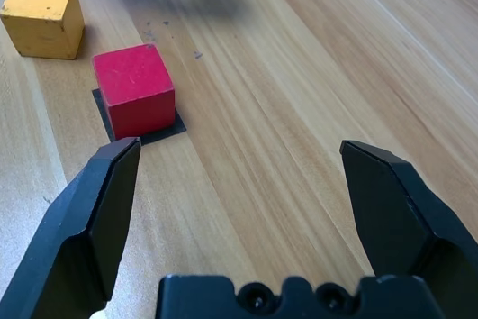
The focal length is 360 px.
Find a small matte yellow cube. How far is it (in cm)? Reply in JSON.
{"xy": [40, 13], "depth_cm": 22.9}
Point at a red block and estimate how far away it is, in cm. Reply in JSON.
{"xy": [137, 88], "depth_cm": 20.5}
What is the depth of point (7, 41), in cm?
26.5
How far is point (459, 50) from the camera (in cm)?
30.9
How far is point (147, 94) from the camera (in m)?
0.204
